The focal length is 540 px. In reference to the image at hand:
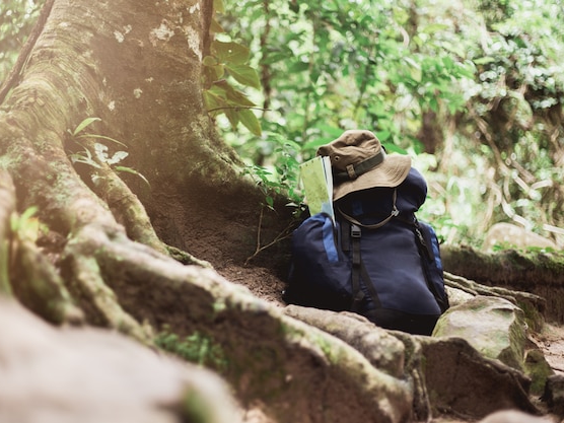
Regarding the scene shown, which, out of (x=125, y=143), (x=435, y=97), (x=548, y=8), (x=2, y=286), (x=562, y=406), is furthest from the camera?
(x=548, y=8)

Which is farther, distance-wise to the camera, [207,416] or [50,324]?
[50,324]

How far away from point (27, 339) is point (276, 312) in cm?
77

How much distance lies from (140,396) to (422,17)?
30.6ft

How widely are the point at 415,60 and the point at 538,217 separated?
4.29 metres

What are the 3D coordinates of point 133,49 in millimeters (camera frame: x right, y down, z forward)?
(-885, -966, 3172)

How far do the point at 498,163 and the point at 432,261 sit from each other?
6.73 m

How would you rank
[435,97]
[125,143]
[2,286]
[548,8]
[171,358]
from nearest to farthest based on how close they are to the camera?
[2,286], [171,358], [125,143], [435,97], [548,8]

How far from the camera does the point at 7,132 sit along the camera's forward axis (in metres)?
2.13

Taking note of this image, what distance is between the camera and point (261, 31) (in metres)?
7.32

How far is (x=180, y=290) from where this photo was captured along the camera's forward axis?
1.55m

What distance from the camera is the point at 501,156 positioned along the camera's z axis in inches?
366

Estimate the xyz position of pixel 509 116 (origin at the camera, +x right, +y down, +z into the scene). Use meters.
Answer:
(3.90, -1.63, 9.23)

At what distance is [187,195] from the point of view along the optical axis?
131 inches

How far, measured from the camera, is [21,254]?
4.62 feet

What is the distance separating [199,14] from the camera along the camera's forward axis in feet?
11.6

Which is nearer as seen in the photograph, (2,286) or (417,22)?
(2,286)

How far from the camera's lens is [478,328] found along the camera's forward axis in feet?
9.08

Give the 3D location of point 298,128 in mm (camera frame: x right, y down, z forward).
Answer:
(218, -1088, 7004)

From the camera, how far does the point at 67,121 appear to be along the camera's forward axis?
2.56m

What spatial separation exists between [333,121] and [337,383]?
238 inches

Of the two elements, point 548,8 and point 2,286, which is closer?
point 2,286

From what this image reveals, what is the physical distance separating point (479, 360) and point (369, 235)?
107 centimetres
